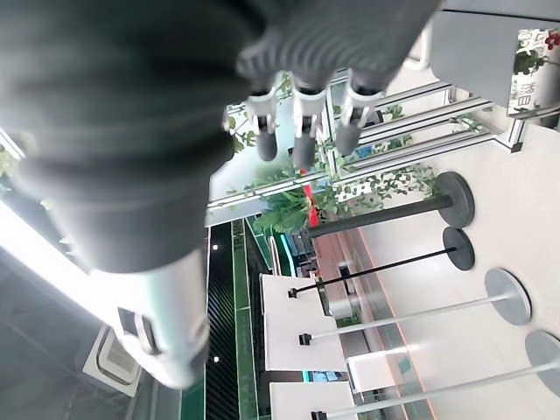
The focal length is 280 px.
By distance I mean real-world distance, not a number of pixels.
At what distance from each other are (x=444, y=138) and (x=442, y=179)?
41.2cm

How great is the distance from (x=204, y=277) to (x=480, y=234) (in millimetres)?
1766

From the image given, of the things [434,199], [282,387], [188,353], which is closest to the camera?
[188,353]

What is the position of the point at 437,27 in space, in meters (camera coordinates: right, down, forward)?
(0.422, -0.484, 0.682)

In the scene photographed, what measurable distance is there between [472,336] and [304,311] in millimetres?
1164

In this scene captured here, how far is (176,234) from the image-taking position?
6.7 centimetres

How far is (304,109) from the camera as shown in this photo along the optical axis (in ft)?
0.506

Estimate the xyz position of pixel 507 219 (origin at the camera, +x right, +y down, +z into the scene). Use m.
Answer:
(1.064, -0.019, 1.224)

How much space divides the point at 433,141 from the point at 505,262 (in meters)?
0.673

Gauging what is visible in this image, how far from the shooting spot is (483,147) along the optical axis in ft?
4.170

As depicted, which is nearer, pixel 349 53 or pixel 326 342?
pixel 349 53

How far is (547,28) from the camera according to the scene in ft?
1.367

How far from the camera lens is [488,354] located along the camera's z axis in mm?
1581

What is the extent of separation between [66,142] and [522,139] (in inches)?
56.89

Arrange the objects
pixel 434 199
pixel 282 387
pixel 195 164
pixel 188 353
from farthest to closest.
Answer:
pixel 434 199
pixel 282 387
pixel 188 353
pixel 195 164

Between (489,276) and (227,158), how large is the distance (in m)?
1.828

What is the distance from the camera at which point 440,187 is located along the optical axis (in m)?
1.649

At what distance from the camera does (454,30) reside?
2.067 feet

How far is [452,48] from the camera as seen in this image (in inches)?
25.65

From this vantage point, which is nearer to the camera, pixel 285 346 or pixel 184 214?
pixel 184 214

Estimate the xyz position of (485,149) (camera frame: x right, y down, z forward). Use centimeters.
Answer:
(99.2, -33.8, 126.1)

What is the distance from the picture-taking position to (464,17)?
0.590 meters
